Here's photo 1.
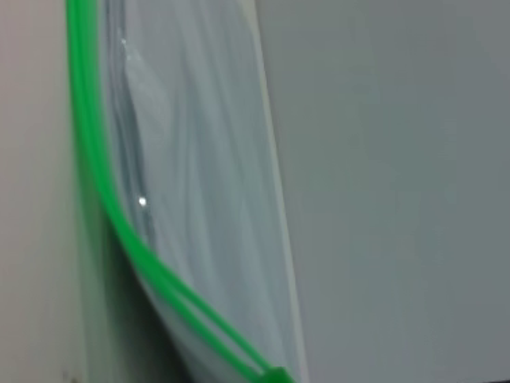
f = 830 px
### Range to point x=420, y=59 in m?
0.465 m

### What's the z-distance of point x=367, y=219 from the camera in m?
0.449 m

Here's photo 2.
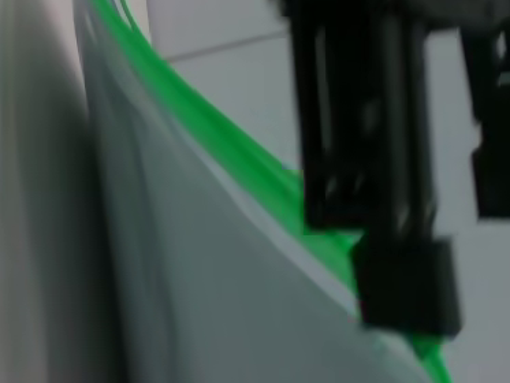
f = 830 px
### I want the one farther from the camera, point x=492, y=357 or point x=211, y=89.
point x=211, y=89

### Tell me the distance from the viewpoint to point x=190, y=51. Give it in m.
0.551 m

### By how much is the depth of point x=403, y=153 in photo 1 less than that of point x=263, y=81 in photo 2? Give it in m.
0.077 m

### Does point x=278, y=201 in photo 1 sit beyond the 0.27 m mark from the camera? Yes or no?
yes

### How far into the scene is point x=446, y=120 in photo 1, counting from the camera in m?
0.451 m

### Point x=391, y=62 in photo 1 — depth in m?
0.469 m

